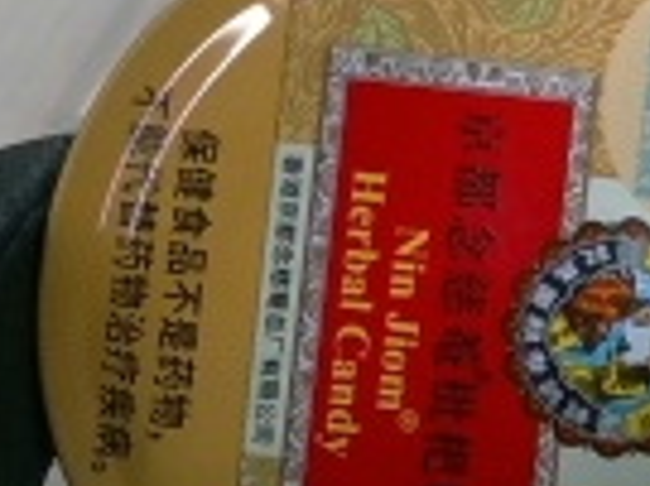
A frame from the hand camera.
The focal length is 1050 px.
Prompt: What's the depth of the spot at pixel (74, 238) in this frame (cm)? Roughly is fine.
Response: That's 8 centimeters.

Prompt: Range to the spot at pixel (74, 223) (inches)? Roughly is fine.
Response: Estimated at 3 inches.

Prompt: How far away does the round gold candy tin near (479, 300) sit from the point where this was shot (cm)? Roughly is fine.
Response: It's 8 centimeters away.

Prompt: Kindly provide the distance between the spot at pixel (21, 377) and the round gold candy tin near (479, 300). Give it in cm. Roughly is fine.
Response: Around 4 centimeters, point to point.

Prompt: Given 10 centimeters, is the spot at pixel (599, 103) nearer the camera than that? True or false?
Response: true

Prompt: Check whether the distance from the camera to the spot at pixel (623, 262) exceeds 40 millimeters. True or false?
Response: true

